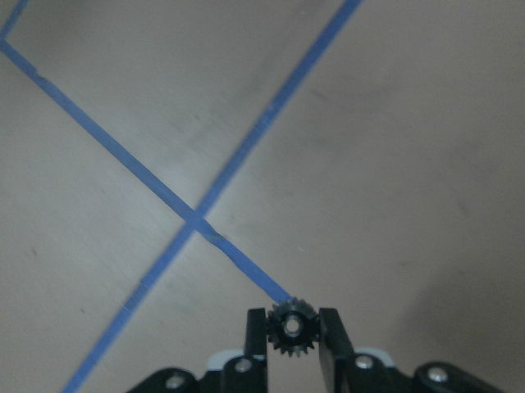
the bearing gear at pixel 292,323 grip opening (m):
0.02
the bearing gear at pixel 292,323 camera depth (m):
0.15
